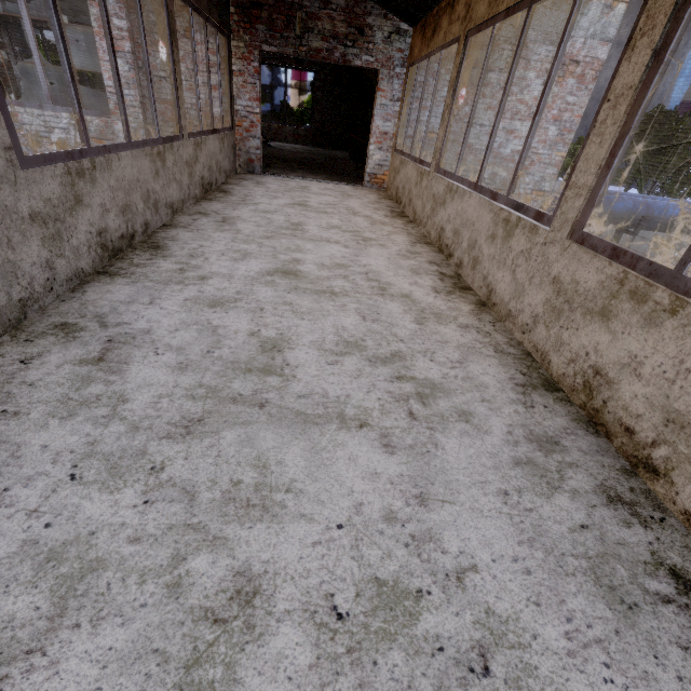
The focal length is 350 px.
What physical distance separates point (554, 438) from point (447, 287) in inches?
77.5

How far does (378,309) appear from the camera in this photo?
290 cm

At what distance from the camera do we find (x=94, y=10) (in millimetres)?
6102

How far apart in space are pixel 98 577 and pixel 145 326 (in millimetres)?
1556

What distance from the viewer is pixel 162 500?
132cm

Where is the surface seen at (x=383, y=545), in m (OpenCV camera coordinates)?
(0.14, 0.74, 1.28)

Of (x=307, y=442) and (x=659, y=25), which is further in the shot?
(x=659, y=25)

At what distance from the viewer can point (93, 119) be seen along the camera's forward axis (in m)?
7.12

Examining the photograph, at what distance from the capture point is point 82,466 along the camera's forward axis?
1393 millimetres

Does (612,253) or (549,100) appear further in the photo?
(549,100)

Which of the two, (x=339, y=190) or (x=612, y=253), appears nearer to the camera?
(x=612, y=253)

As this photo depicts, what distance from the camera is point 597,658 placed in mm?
1069

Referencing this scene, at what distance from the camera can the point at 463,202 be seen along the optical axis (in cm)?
391

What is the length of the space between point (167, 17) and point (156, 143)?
1.46 metres

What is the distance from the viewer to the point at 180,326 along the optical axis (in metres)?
2.32

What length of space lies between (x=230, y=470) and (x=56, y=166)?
2.45 m

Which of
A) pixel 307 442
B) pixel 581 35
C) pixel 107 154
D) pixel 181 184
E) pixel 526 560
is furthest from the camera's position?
pixel 581 35

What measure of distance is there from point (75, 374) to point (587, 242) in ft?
10.1

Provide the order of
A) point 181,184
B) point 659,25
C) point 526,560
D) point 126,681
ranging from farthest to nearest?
point 181,184
point 659,25
point 526,560
point 126,681

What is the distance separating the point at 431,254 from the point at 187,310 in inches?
120

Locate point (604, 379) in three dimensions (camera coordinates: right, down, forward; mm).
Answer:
(1458, 192, 1948)

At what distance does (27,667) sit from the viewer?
2.96ft

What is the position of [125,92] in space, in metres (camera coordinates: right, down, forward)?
(-4.30, -4.95, 6.75)
